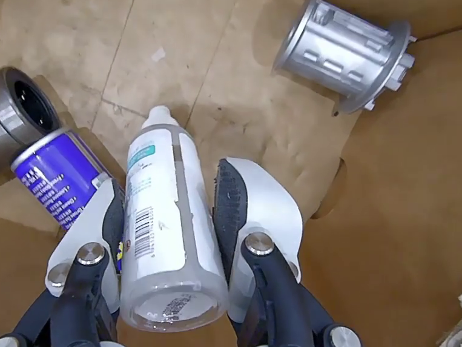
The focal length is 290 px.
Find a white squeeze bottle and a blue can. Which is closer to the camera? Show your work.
White squeeze bottle: at (166, 252), depth ≈ 9.4 cm
Blue can: at (60, 169), depth ≈ 16.5 cm
Depths: 9.4 < 16.5
Closer: white squeeze bottle
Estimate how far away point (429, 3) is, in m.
0.134
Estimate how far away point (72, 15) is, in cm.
18.6
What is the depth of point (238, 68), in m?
0.194
